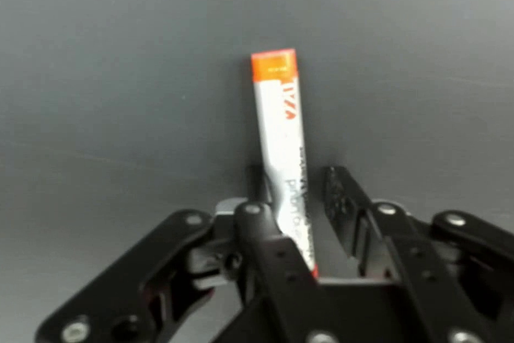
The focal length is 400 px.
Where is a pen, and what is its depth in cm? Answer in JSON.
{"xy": [281, 129], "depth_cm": 15.1}
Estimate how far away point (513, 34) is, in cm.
15.7
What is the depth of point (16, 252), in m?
0.178
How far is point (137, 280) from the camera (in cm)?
9.4
